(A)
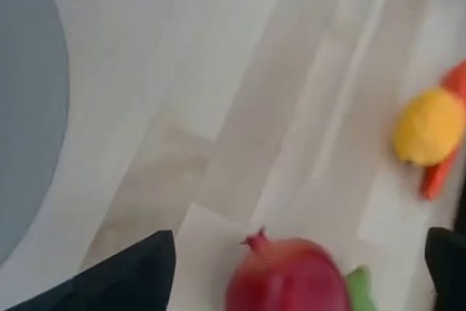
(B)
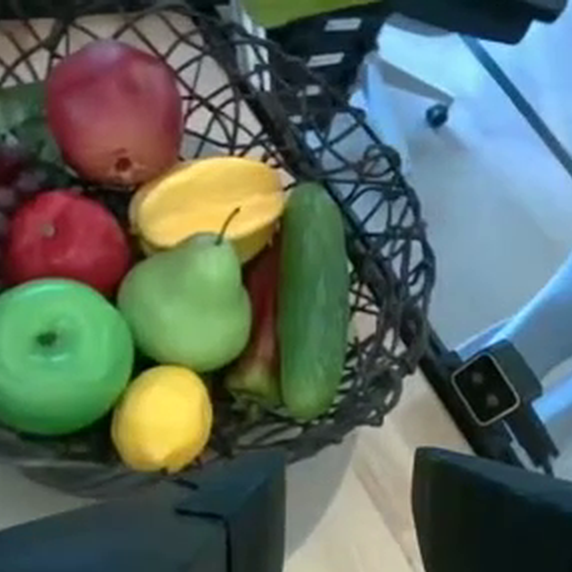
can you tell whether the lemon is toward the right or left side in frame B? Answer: left
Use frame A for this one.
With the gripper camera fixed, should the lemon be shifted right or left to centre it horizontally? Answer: left
